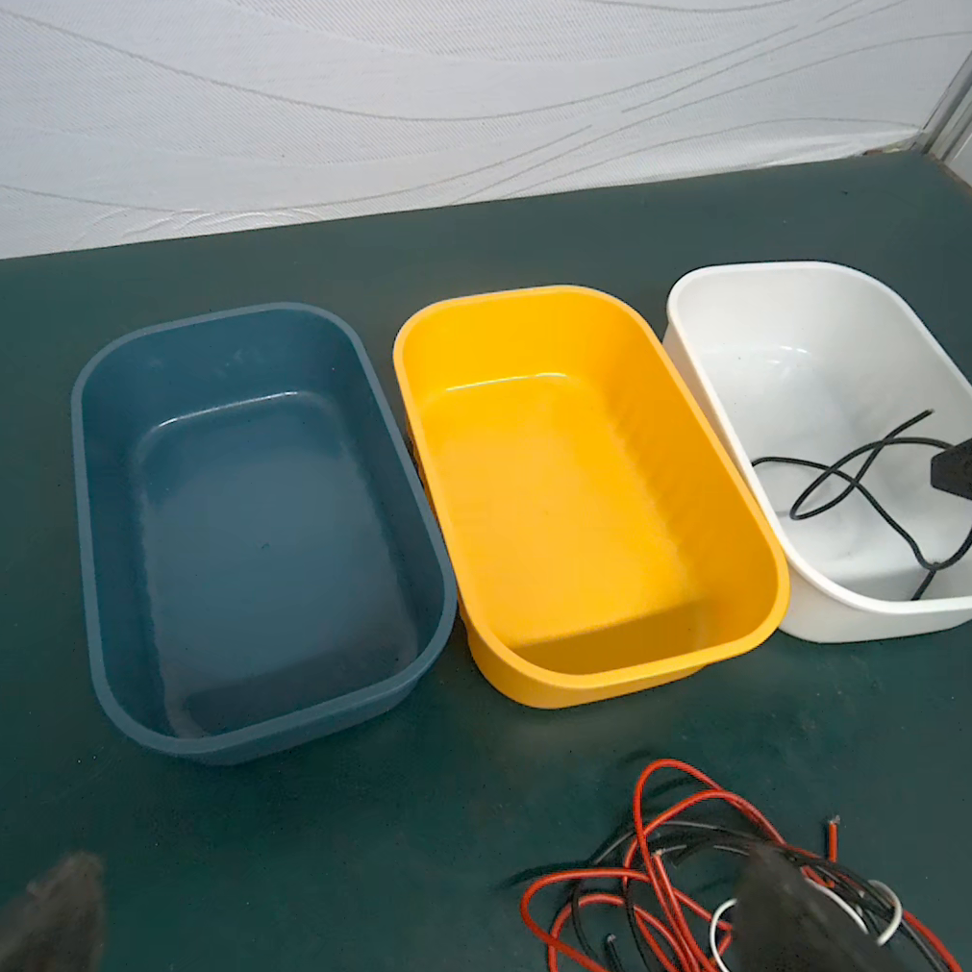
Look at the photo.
Which side of the image, left or right, is nearer to the blue bin located at (261, 543)?
a) left
b) right
a
If an object sitting exactly at the photo's centre swapped places with the blue bin located at (261, 543), which way would the blue bin located at (261, 543) move, left or right?
a) left
b) right
b
